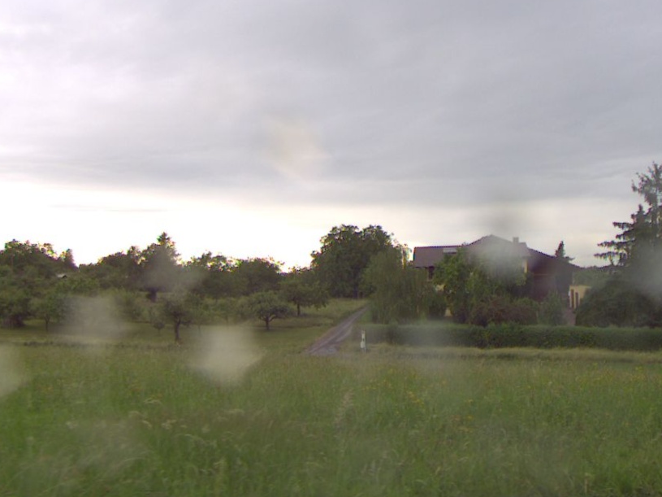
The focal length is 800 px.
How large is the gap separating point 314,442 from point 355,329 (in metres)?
63.4

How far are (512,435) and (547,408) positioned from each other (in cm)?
151

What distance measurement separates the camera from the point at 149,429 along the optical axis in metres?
5.54

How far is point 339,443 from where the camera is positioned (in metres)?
5.54

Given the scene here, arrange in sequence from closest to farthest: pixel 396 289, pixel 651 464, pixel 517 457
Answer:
pixel 517 457 < pixel 651 464 < pixel 396 289

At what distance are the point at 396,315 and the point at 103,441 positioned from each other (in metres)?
74.4

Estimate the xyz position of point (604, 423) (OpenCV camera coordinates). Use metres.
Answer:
(2.71, 1.67, 7.94)

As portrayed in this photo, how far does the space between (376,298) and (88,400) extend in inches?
2502

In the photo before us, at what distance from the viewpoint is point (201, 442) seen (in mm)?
5352

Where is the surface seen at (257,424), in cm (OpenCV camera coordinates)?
(-55, 125, 582)

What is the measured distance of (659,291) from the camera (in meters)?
62.9

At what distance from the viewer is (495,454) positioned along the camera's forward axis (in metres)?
5.89

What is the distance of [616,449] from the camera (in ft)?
22.2

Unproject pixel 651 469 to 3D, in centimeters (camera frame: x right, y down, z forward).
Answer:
(243, 161, 603)

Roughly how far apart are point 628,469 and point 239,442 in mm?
2913

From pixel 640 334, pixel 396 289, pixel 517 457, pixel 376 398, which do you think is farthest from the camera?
pixel 396 289

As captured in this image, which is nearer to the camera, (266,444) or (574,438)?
(266,444)

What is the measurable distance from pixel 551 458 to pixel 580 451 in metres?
0.45

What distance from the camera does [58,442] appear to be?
17.4ft

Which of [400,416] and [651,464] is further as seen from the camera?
[400,416]

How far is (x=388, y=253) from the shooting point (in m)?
69.4

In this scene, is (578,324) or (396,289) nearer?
(578,324)

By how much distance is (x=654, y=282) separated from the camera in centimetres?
6311
